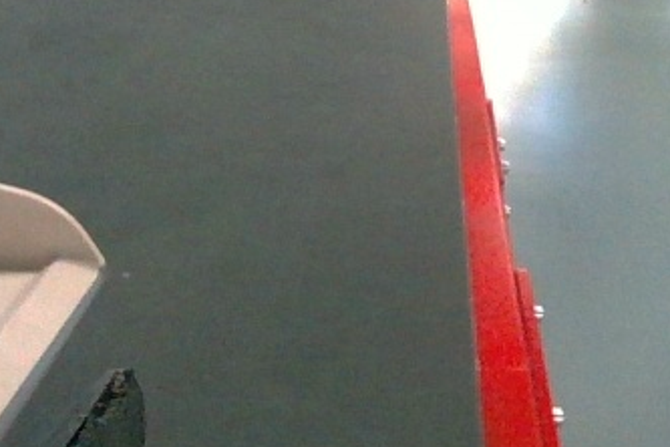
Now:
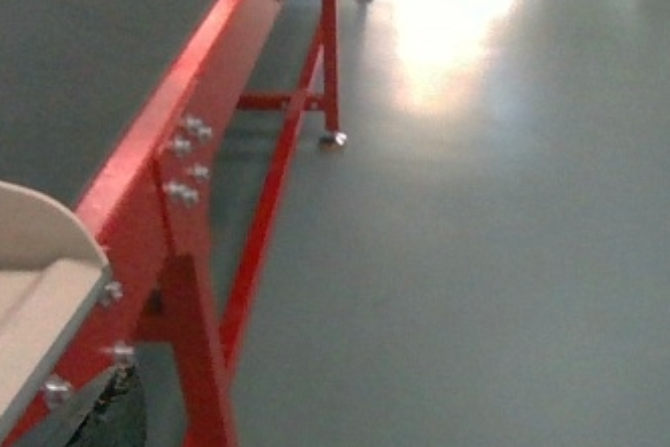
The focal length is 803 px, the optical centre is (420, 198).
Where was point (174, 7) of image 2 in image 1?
[409, 28]
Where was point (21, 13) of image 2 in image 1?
[260, 34]
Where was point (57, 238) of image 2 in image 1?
moved
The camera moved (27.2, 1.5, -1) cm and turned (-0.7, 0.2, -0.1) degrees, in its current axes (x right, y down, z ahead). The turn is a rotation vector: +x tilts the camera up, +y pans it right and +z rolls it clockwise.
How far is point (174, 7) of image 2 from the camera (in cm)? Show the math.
Same point in image 1: (409, 28)
Lens distortion: small
Without the rotation = (409, 28) rotated by (0.7, -0.2, 0.1) degrees = (406, 18)
Disparity in x = 406 − 174 = 232 px
Pixels from centre = 406 − 420 = -14 px
Depth = (focal length × move right − pixels from centre × move ahead) / disparity = (803 × 27.2 − (-14) × (-1)) / 232 = (21841.6 − 14) / 232 = 21827.6 / 232 = 94.1 cm
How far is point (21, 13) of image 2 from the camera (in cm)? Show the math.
Same point in image 1: (260, 34)
Lens distortion: small
Without the rotation = (260, 34) rotated by (0.7, -0.2, 0.1) degrees = (257, 23)
Disparity in x = 257 − 21 = 236 px
Pixels from centre = 257 − 420 = -163 px
Depth = (focal length × move right − pixels from centre × move ahead) / disparity = (803 × 27.2 − (-163) × (-1)) / 236 = (21841.6 − 163) / 236 = 21678.6 / 236 = 91.9 cm
